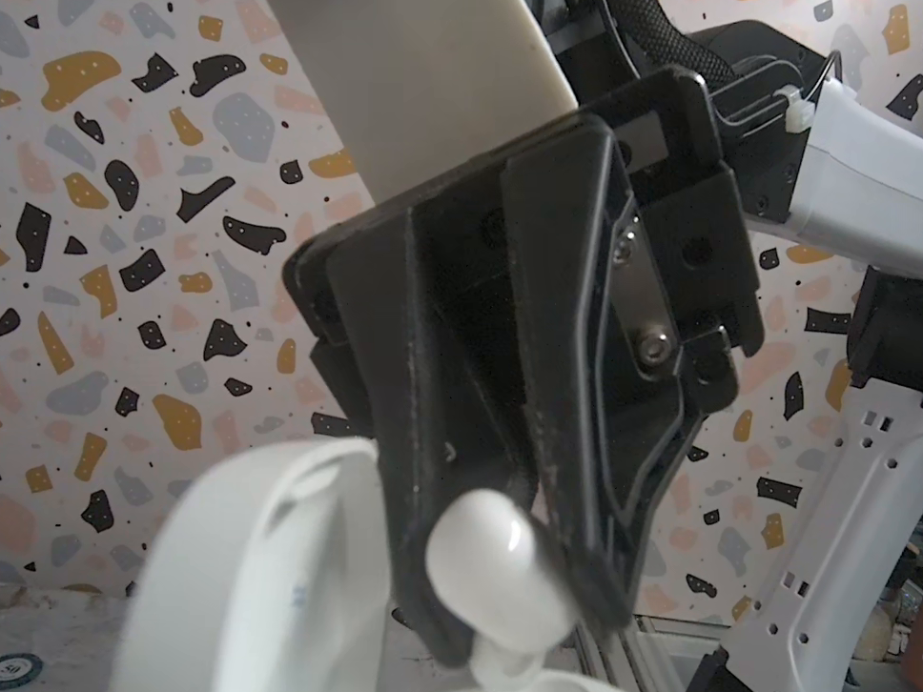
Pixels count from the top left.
The white earbud near (493, 570) has a width of 13 mm.
